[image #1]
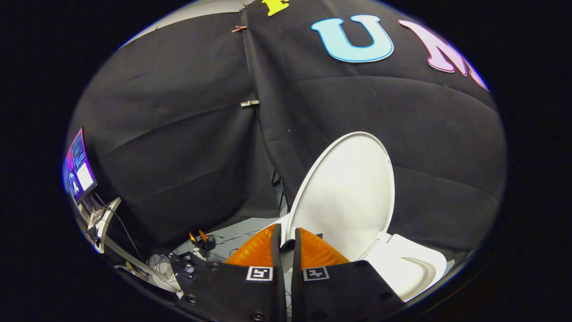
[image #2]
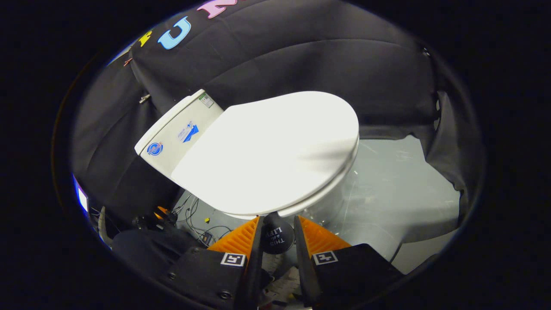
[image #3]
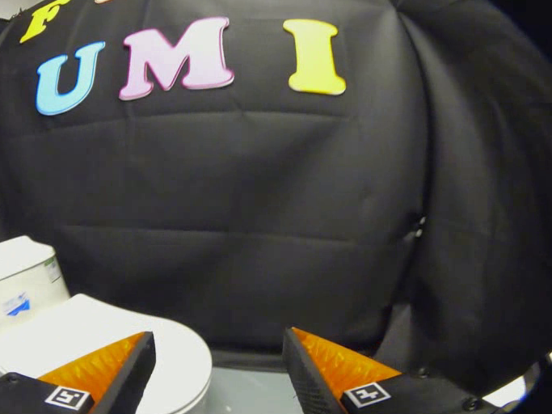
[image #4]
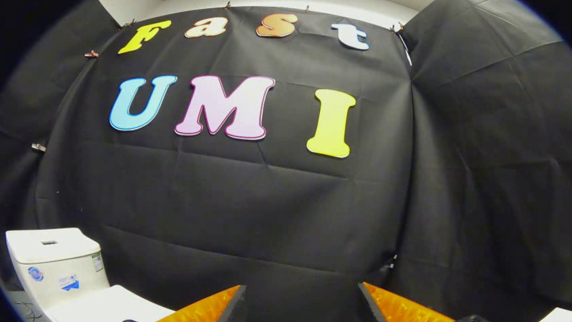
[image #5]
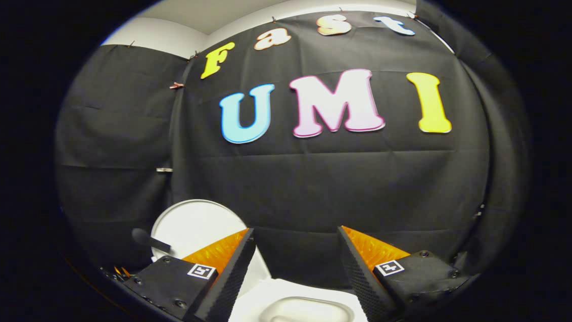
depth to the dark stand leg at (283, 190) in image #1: 113.6 cm
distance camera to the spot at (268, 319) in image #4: 64.1 cm
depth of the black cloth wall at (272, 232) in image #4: 74.4 cm
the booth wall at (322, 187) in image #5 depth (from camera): 62.6 cm
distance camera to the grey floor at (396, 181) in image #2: 35.0 cm
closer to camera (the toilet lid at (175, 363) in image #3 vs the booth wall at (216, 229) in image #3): The toilet lid
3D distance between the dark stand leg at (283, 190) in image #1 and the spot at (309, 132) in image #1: 56.7 cm
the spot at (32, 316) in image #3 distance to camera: 36.7 cm
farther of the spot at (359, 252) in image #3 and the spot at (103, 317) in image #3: The spot at (359, 252) in image #3
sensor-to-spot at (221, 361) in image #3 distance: 72.9 cm
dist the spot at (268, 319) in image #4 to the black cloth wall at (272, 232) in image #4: 40.7 cm
